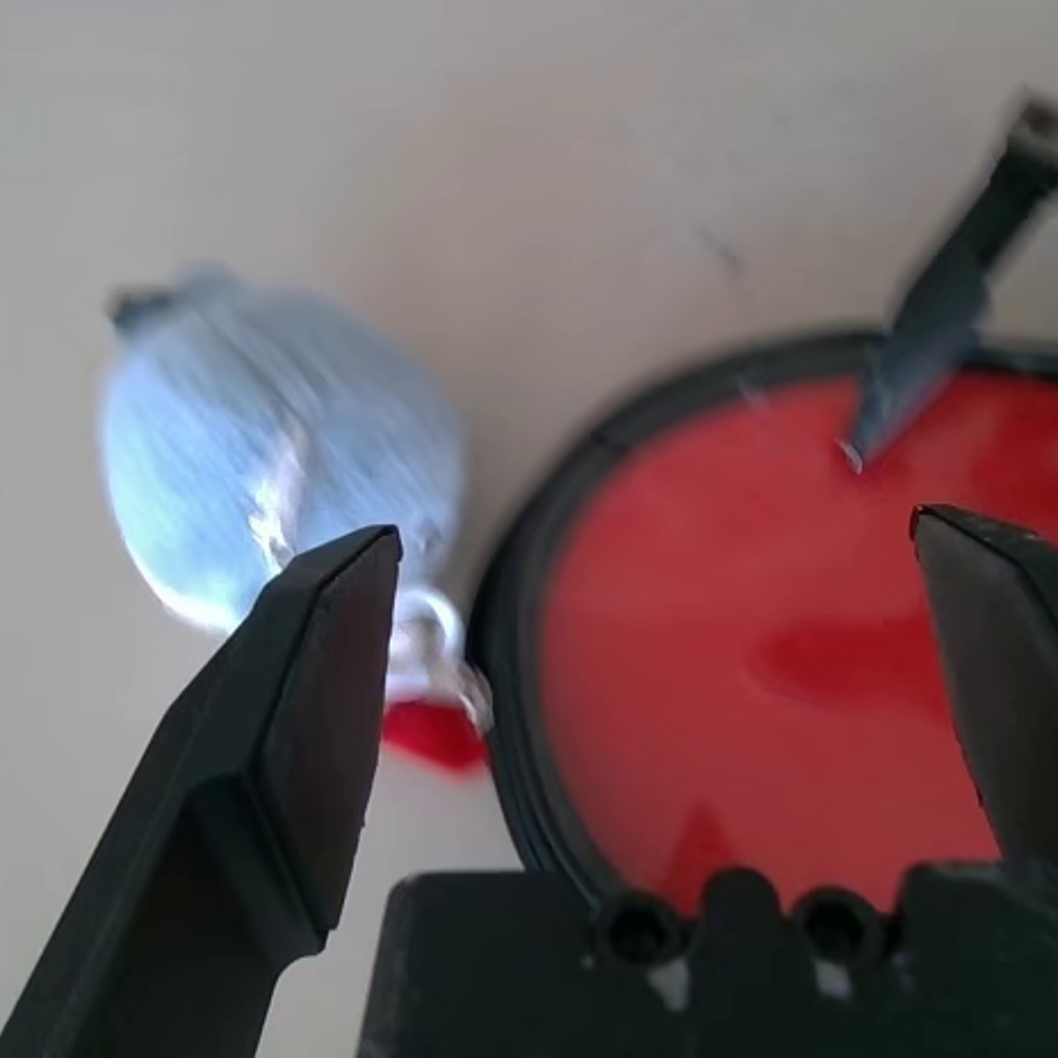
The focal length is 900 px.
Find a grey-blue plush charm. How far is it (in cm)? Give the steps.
Location: (267, 425)
Edges: (106, 476), (444, 400)
Apparent span = √((444 − 106)² + (476 − 400)²) = 346 px
Actual span ≈ 8.2 cm
Distance = focal length × actual span ÷ apparent span = 900 × 8.2 ÷ 346 = 21.3 cm
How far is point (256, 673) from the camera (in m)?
0.085
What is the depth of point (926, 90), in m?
0.334
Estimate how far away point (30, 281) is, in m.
0.291
